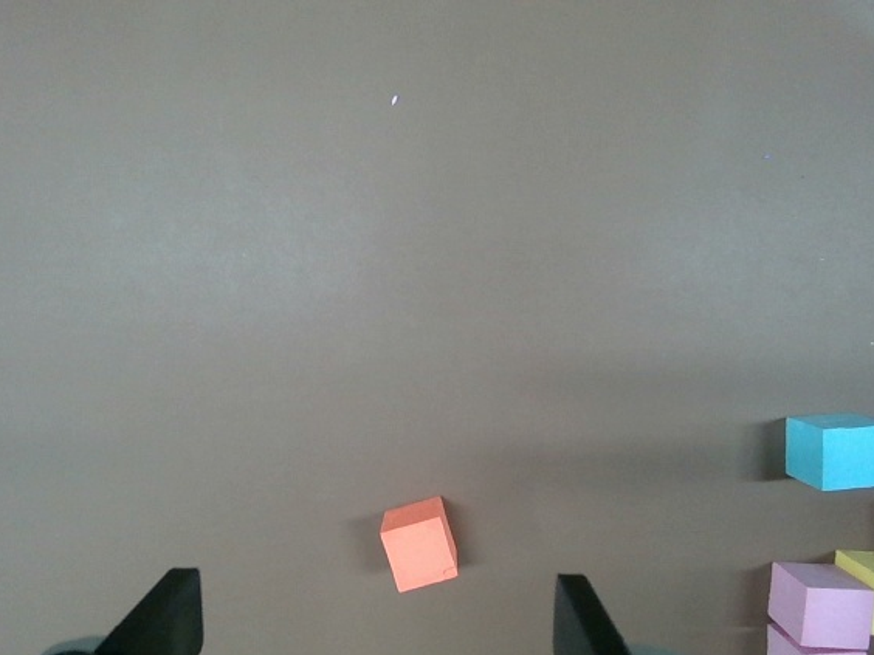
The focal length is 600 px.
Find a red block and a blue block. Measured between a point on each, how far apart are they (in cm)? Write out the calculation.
Red block: at (417, 538), depth ≈ 56.2 cm
Blue block: at (840, 449), depth ≈ 54.0 cm
Offset in the image plane ≈ 39.3 cm
Depth offset = 56.2 − 54.0 = 2.2 cm
Straight-line distance = √(offset in the image plane² + depth offset²) = √(39.3² + 2.2²) = 39.4 cm
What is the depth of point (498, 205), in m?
0.577
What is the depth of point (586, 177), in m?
0.571
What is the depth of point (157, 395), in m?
0.610
